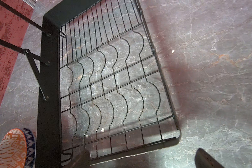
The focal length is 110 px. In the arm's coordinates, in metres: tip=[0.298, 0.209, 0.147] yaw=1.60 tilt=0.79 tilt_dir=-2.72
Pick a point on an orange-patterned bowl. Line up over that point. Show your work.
Orange-patterned bowl: at (12, 157)
Where the gripper would land: (164, 137)
Error right in the image ≈ -0.290 m
Error up in the image ≈ -0.036 m
Image right, in the arm's axes = (cos(yaw), sin(yaw)) = (cos(1.60), sin(1.60)) = (-0.029, 1.000)
Image up, in the arm's axes = (-sin(yaw), cos(yaw)) = (-1.000, -0.029)
Move = error right × image right + error up × image up = -0.290 × (-0.029, 1.000) + (-0.036) × (-1.000, -0.029) = (0.044, -0.289) m
Target = tip + move = (0.298, 0.209) + (0.044, -0.289) = (0.342, -0.080) m
Length of the move = √(0.044² + (-0.289)²) = 0.292 m
Lined up to begin with (within 0.02 m)? 0.292 ≥ 0.02, so no
